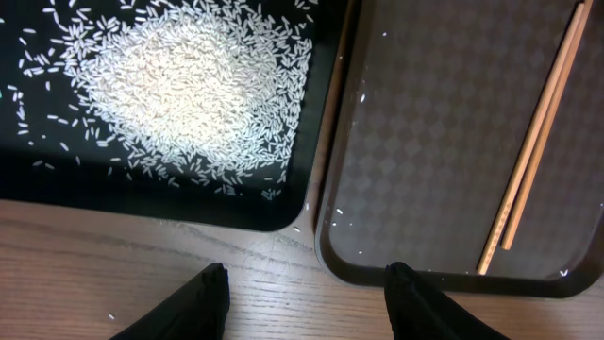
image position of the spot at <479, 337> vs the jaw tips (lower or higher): lower
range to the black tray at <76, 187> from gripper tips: 19.6 cm
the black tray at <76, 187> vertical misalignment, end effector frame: down by 3.1 cm
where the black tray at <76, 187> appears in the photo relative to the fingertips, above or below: above
